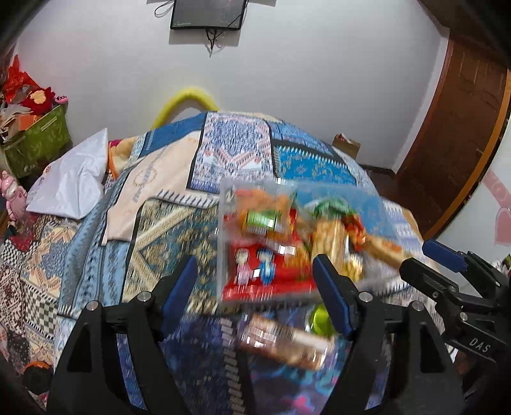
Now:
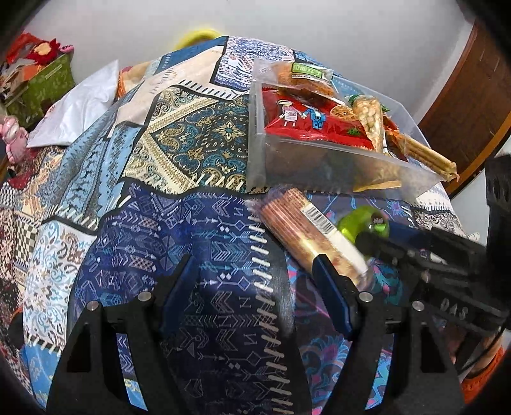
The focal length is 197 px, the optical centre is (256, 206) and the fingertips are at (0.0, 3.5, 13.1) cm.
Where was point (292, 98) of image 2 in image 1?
[249, 246]
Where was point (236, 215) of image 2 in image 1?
[212, 334]
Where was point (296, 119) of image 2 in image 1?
[248, 281]
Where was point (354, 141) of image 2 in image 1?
[302, 286]
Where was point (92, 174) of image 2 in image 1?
[94, 279]
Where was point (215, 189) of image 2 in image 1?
[195, 315]
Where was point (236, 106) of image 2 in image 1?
[211, 218]
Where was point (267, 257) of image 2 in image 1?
[236, 365]
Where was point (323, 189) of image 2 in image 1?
[285, 304]
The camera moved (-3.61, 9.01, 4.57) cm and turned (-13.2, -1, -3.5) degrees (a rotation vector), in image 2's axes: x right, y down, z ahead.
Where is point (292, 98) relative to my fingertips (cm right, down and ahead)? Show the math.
In image 1: (249, 246)
Lens distortion: too large to triangulate
Estimated depth: about 15.6 cm
Right of the camera: about 3.3 cm
Down from the camera: about -9.7 cm
From the fingertips = (right, down, depth) - fingertips = (3.3, -9.7, 15.6) - (0.0, 3.5, 13.1) = (3.3, -13.2, 2.5) cm
Between the fingers? no
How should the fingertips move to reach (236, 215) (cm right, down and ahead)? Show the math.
In image 1: (212, 334)
Lens distortion: too large to triangulate
Estimated depth: about 17.2 cm
Right of the camera = (x - centre x) * depth / focal length = (236 - 256) * 17.2 / 197 = -1.7 cm
Down from the camera = (y - centre y) * depth / focal length = (215 - 206) * 17.2 / 197 = 0.8 cm
From the fingertips = (right, down, depth) - fingertips = (-1.7, 0.8, 17.2) - (0.0, 3.5, 13.1) = (-1.7, -2.7, 4.1) cm
Between the fingers? no
